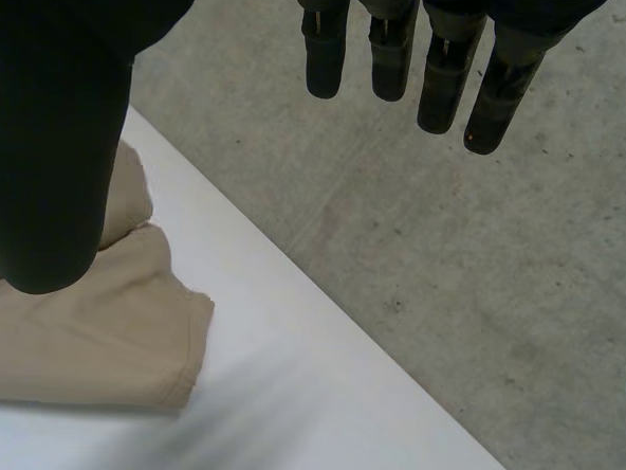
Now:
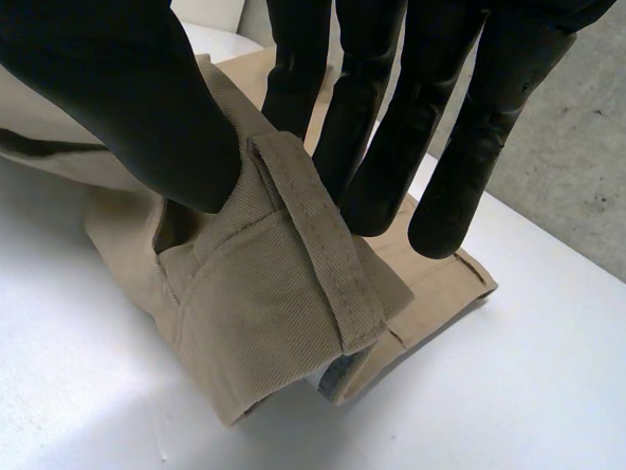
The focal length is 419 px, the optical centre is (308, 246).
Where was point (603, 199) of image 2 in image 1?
[397, 303]
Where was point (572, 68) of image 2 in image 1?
[382, 192]
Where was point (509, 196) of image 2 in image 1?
[330, 288]
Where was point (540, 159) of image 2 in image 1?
[355, 261]
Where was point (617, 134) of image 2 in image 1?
[409, 253]
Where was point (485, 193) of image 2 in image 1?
[311, 282]
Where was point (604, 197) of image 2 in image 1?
[398, 301]
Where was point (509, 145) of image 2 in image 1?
[333, 244]
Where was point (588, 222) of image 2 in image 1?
[386, 320]
